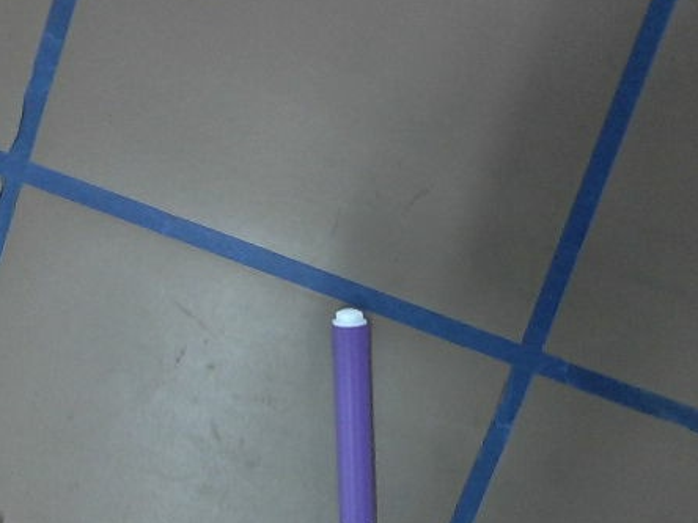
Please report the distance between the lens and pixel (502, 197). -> The depth is 32.0 centimeters.
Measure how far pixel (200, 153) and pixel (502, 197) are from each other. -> That's roughly 13.4 centimeters.
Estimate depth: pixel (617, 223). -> That's 31.9 centimeters.
